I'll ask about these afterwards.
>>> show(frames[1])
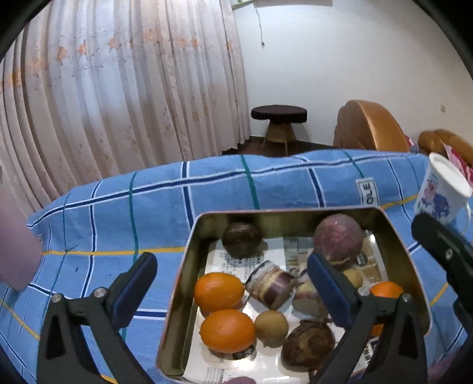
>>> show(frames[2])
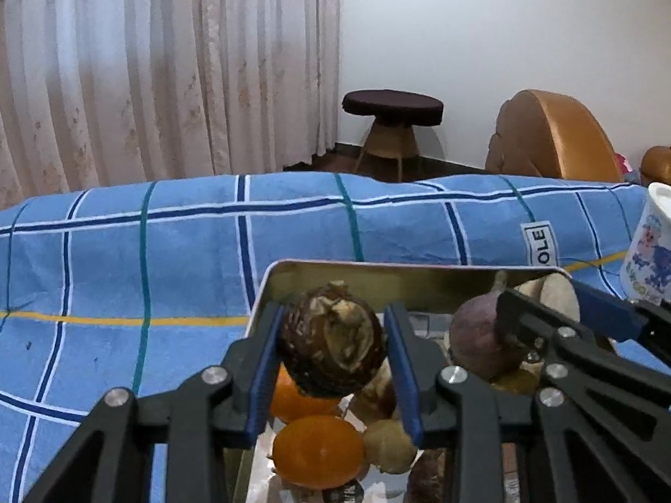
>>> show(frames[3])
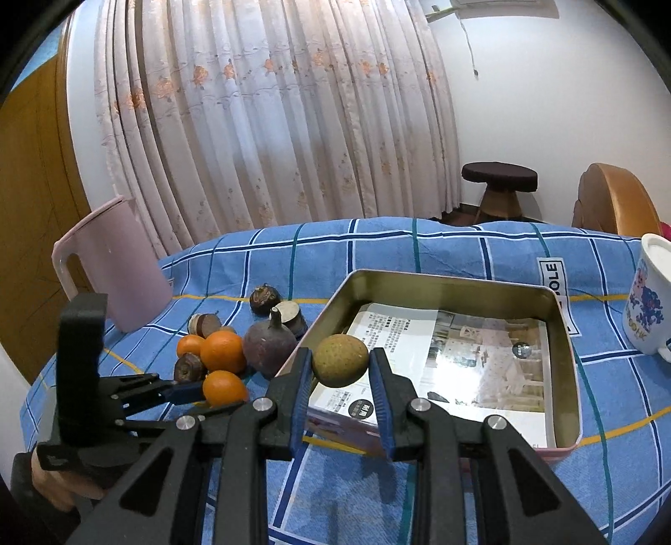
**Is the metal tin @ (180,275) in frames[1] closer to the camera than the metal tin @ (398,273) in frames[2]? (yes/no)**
yes

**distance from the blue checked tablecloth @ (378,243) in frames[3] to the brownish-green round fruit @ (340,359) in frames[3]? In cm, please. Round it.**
approx. 20 centimeters

